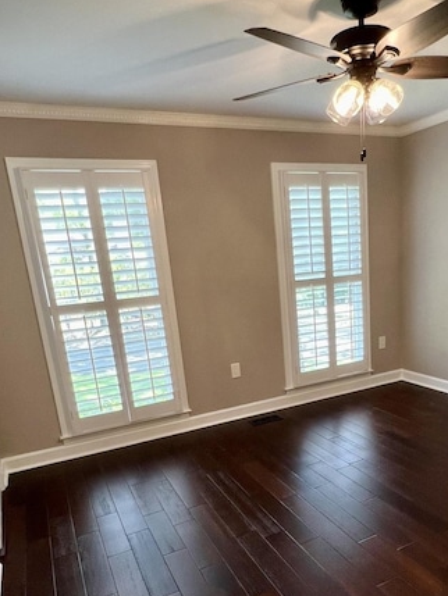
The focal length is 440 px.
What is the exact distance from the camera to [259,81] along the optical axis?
10.1 feet

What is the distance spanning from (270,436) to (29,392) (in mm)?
1813

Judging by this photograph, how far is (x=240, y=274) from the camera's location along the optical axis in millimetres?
3864

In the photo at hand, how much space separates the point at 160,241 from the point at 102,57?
1240 millimetres

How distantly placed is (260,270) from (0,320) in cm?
200

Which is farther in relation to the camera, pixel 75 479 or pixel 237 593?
pixel 75 479

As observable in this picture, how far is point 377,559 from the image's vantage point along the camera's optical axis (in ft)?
5.91

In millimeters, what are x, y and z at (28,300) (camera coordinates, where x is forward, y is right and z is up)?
(3350, -1326, -79)

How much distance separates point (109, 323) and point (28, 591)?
1904 mm

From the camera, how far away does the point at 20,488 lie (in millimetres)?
3031

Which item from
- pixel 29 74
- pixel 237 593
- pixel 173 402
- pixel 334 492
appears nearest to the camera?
pixel 237 593

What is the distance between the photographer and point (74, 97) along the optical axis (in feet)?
10.8

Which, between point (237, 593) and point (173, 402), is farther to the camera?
point (173, 402)

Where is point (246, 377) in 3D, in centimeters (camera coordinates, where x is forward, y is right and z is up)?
(391, 23, -75)

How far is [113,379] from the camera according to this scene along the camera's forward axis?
351 cm

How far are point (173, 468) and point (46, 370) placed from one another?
1181 millimetres

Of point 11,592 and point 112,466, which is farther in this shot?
point 112,466

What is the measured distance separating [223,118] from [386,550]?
330 centimetres

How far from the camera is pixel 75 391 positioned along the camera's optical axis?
135 inches

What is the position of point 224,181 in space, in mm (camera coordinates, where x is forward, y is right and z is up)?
(3826, 50, 874)

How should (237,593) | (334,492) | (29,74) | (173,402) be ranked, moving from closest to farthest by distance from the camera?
(237,593) < (334,492) < (29,74) < (173,402)

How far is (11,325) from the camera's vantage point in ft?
10.9

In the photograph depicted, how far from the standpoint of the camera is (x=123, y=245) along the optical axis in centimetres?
351
